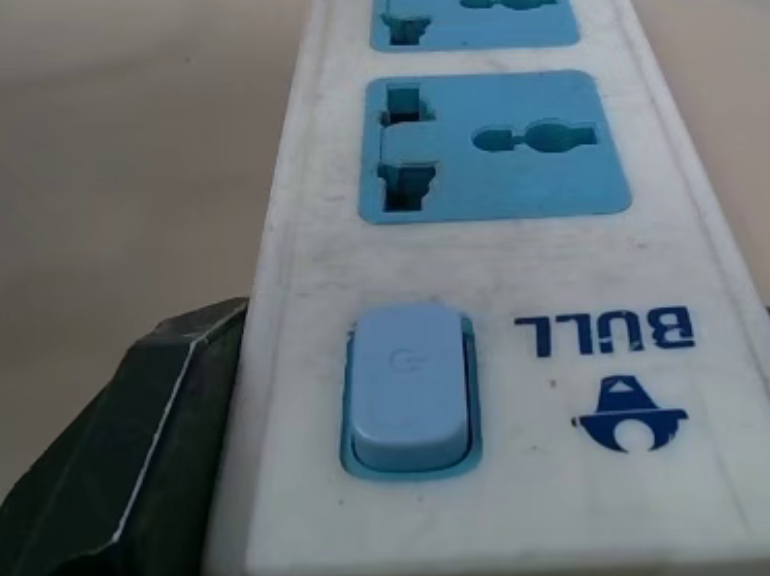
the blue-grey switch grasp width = 0.4 in
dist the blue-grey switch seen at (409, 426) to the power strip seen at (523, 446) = 0.4 in
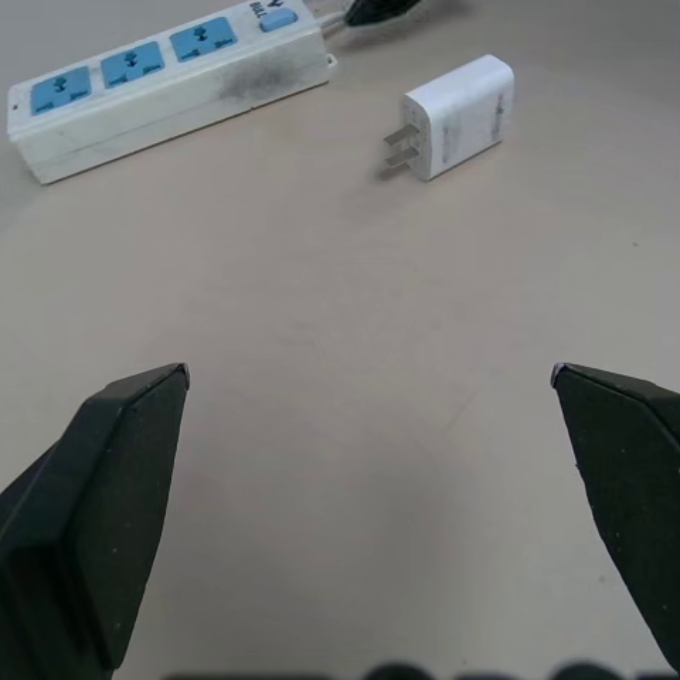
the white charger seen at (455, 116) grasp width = 2.0 in
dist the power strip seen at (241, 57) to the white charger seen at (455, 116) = 4.4 in
